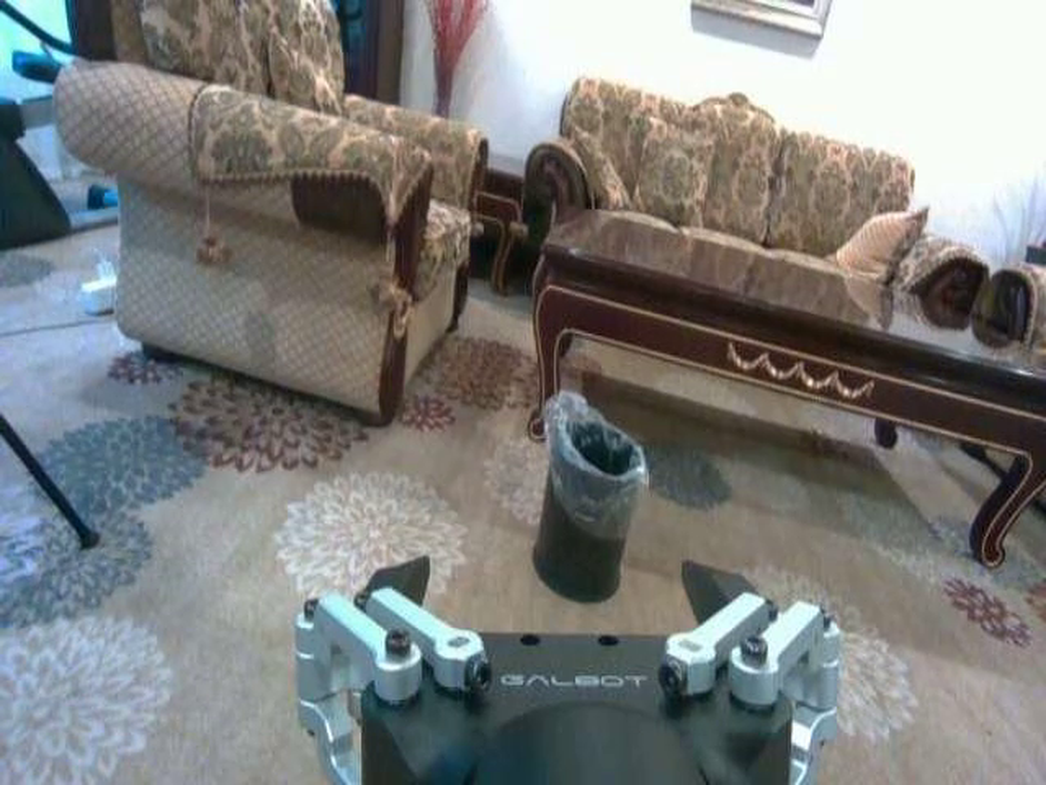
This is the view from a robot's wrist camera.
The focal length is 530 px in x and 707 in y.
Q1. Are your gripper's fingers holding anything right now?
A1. No, there is nothing between your gripper's fingers.

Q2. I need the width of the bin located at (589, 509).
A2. The bin located at (589, 509) is approximately 0.22 m in width.

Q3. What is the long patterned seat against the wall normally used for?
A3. Sitting on

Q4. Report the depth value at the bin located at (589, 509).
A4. The bin located at (589, 509) lies at roughly 1.23 m from the camera.

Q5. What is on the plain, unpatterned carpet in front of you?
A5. The carpet isn't plain; it has flower patterns.

